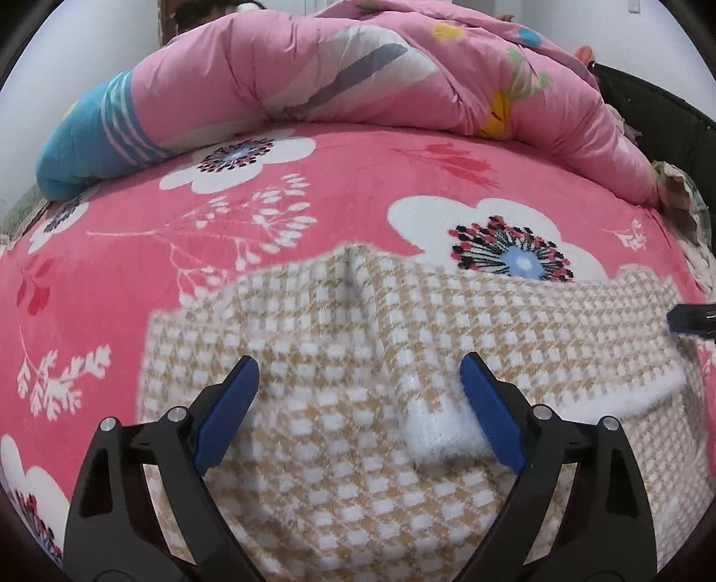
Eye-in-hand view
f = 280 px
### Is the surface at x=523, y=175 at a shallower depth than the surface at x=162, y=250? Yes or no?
no

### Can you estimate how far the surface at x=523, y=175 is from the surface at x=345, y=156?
Taking depth into account, the surface at x=345, y=156 and the surface at x=523, y=175 are 11.3 inches apart.

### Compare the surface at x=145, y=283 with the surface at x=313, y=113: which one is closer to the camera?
Of the surface at x=145, y=283 and the surface at x=313, y=113, the camera is closer to the surface at x=145, y=283.

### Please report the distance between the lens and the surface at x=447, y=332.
The camera sees the surface at x=447, y=332 at a depth of 5.7 inches.

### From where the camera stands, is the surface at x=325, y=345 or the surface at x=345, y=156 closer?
In this photo, of the surface at x=325, y=345 and the surface at x=345, y=156, the one closer to the camera is the surface at x=325, y=345.

